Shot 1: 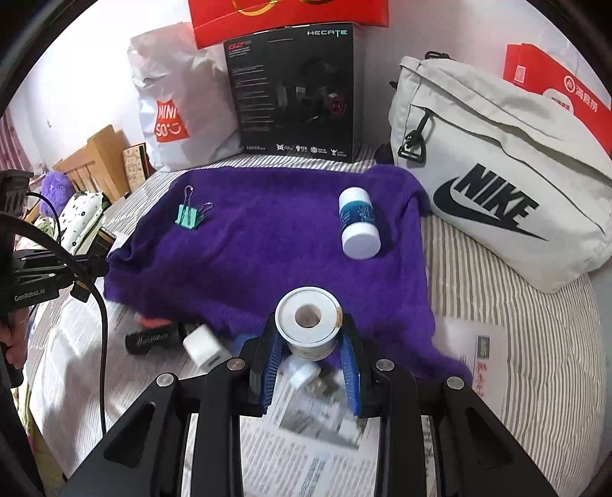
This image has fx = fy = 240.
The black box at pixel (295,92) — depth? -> 29.3 centimetres from the camera.
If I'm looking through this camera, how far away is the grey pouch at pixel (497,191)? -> That's 17.8 centimetres.
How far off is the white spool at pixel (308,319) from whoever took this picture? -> I'd estimate 10.7 centimetres.
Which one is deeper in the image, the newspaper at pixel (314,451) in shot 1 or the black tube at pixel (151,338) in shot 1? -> Probably the black tube.
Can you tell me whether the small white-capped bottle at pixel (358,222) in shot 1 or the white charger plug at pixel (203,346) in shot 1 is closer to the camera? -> That's the white charger plug.
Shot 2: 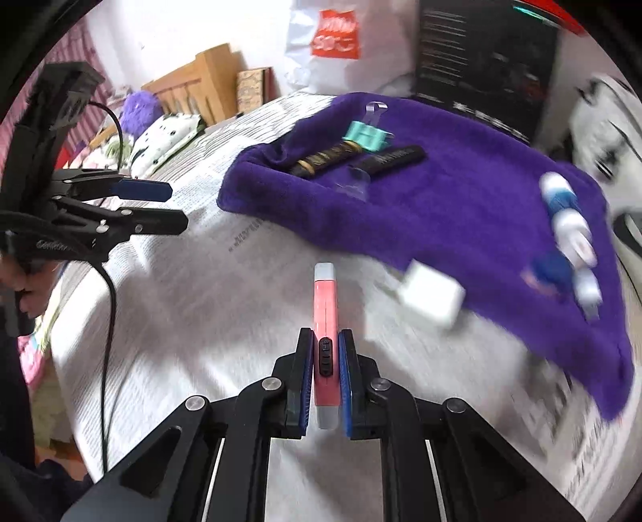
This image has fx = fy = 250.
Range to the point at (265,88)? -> It's 58.8 centimetres away.
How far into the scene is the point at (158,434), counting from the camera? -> 4.7 centimetres, roughly.
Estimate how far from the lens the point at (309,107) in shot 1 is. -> Estimated at 30.8 centimetres.
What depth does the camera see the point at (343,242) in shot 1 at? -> I'd estimate 21.6 centimetres.
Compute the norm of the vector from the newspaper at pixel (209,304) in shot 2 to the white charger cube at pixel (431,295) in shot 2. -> The distance is about 13.8 centimetres.
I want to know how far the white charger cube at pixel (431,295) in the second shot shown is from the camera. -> Somewhere near 11.8 centimetres.
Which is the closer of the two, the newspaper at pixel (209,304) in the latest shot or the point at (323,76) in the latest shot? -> The newspaper at pixel (209,304) in the latest shot, it seems.
